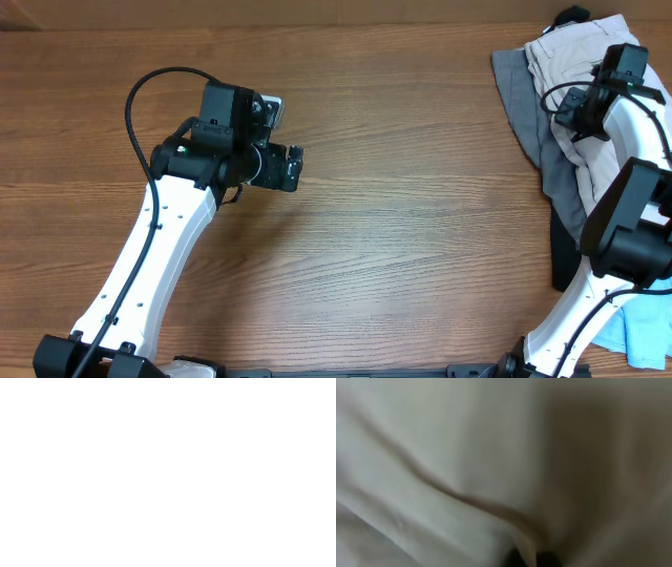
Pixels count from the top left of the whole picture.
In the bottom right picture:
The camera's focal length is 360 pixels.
<question>So how far away from us is the spot at pixel (x=564, y=409) in this picture, in m? Round it.</question>
<answer>Looks like 0.11 m.</answer>
<question>Say how far the spot at pixel (x=343, y=510) is from the spot at pixel (x=658, y=530). Use m. Round it.</question>
<answer>I'd say 0.11 m.</answer>
<question>Find the depth of the spot at pixel (x=343, y=510). Use m. Round it.</question>
<answer>Around 0.13 m.</answer>
